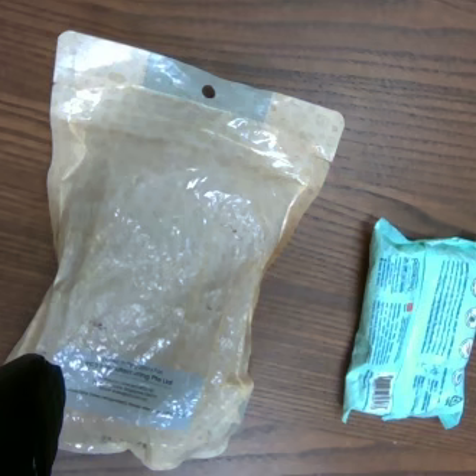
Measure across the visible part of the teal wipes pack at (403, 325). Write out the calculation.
Real size ≈ 7.1 cm
Edges: (361, 318), (473, 339)
Size in pixels = sqrt((473 - 361)^2 + (339 - 318)^2) = 114 px
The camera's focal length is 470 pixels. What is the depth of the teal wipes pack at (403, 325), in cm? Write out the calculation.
Depth = focal length * real size / size in pixels = 470 * 7.1 / 114 = 29.3 cm
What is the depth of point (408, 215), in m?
0.300
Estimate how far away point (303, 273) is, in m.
0.294
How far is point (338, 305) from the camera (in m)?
0.299
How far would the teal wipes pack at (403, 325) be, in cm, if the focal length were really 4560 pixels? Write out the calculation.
Depth = focal length * real size / size in pixels = 4560 * 7.1 / 114 = 284.0 cm
